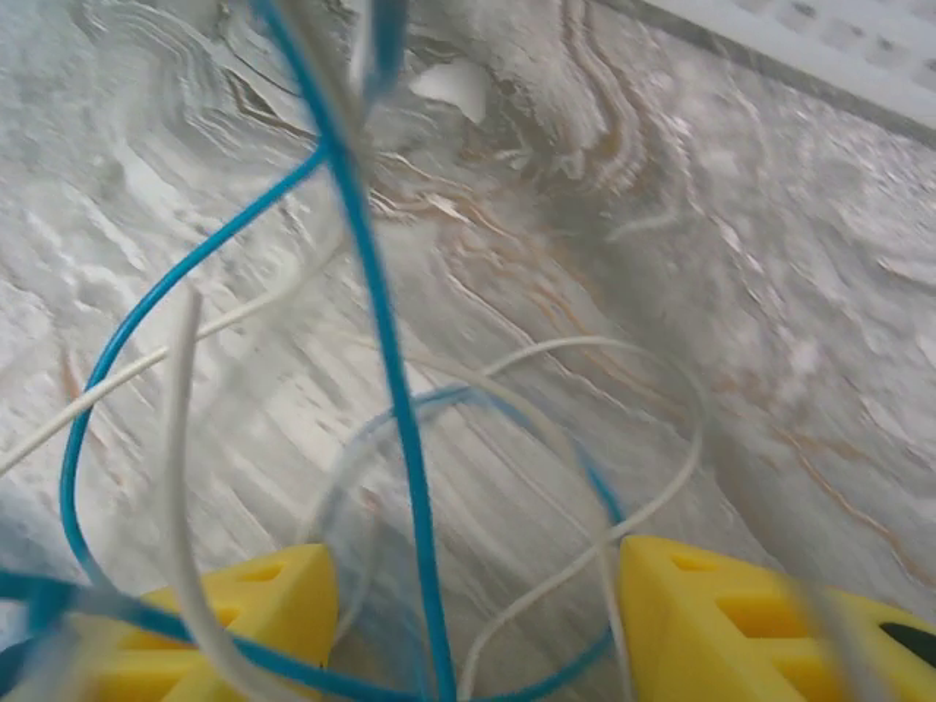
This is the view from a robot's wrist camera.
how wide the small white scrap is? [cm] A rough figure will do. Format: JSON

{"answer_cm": 2}

